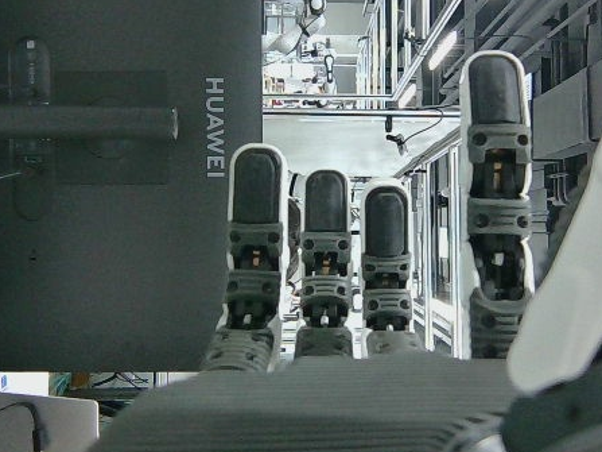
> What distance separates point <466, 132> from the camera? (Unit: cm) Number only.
18.5
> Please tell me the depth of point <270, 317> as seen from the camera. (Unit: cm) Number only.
20.3
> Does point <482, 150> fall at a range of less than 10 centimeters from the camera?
No
